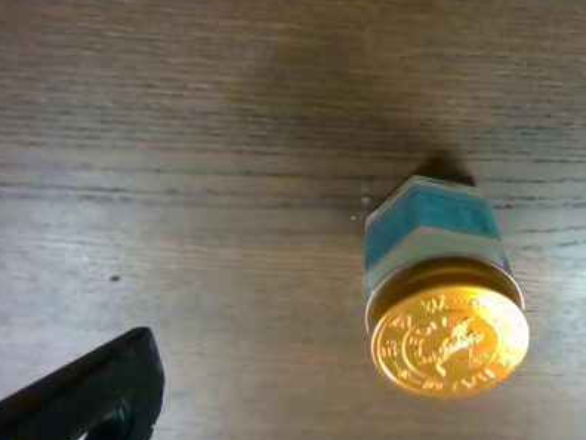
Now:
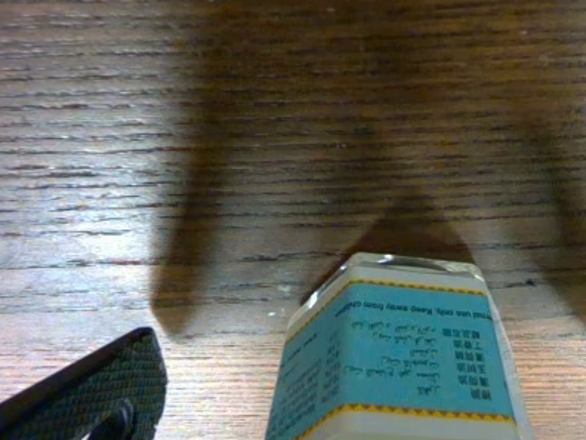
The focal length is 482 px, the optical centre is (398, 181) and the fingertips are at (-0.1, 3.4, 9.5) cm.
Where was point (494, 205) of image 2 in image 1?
[492, 152]
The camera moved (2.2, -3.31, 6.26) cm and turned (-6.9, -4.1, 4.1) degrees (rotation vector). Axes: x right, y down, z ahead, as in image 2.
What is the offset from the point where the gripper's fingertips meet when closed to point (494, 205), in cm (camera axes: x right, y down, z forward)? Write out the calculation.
In image 1: (492, 152)
Lens distortion: small
Corrected for the turn = (492, 152) rotated by (6.9, 4.1, -4.1) degrees = (526, 84)
Parallax in y = 84 − 205 = -121 px
Pixels from centre = 84 − 181 = -97 px
Depth = (focal length × move down − pixels from centre × move ahead) ÷ parallax = (482 × (-3.31) − (-97) × 6.26) ÷ (-121) = (-1595.42 − (-607.22)) ÷ (-121) = -988.2 ÷ (-121) = 8.2 cm
Right of the camera = (x − centre x) × depth ÷ focal length = (494 − 398) × 8.2 ÷ 482 = 1.6 cm
Down from the camera = (y − centre y) × depth ÷ focal length = (205 − 181) × 8.2 ÷ 482 = 0.4 cm
From the fingertips = (right, down, depth) − fingertips = (1.6, 0.4, 8.2) − (-0.1, 3.4, 9.5) = (1.7, -3.0, -1.3) cm
Would closing now pinch that exact spot? no
